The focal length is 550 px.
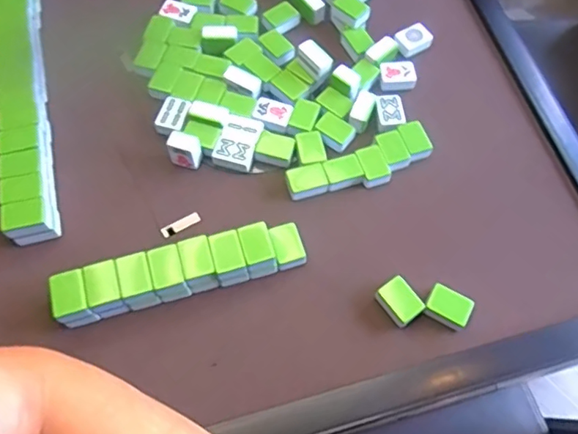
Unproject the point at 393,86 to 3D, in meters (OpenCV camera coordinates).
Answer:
(0.159, -0.199, 0.817)

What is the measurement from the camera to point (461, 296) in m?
0.664

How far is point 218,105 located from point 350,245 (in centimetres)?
27.4

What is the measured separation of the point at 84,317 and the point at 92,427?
1.051 feet

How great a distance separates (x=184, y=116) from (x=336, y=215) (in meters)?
0.256

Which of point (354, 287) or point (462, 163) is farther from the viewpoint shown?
point (462, 163)

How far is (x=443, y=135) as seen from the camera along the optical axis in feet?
2.652

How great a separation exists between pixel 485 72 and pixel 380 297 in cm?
44.2

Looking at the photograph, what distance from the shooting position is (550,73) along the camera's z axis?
4.238ft

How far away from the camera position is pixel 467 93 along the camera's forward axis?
85.3 centimetres

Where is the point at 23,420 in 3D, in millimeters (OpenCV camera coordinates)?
(-146, 112, 318)

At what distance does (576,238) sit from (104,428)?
2.093 ft

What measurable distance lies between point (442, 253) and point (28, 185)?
0.533m

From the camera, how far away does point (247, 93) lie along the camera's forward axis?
2.593 feet

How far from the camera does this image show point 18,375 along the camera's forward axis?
339 mm

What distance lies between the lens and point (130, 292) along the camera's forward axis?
25.80 inches

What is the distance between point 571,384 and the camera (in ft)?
4.162

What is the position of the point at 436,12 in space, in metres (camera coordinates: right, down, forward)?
(0.257, -0.355, 0.915)

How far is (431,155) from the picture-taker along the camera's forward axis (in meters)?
0.792

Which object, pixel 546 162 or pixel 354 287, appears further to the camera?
pixel 546 162

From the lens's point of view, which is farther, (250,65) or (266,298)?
(250,65)
